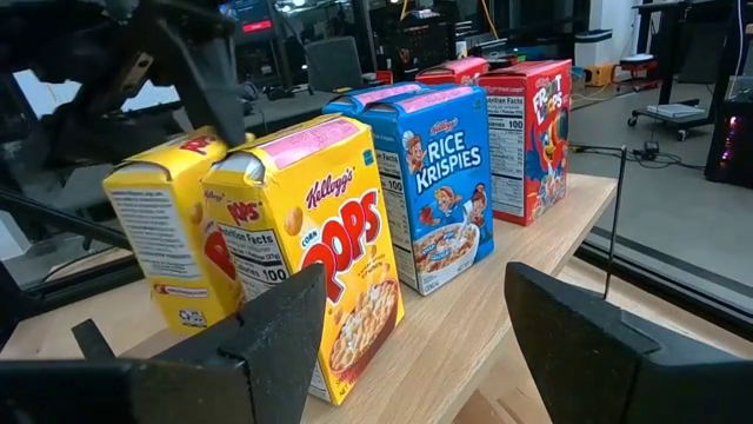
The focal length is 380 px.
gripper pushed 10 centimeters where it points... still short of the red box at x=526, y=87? Yes.
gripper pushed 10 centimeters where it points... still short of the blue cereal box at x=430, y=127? Yes.
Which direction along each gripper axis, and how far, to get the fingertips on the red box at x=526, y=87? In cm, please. Right: 10.0 centimeters, up: 4.1 centimeters, forward: 22.2 centimeters.
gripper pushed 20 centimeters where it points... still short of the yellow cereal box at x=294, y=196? No.
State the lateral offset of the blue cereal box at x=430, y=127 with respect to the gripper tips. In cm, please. Right: 1.7 centimeters.
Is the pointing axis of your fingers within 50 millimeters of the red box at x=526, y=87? No.
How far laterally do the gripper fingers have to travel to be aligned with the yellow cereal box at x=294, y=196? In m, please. Left: 0.051 meters.
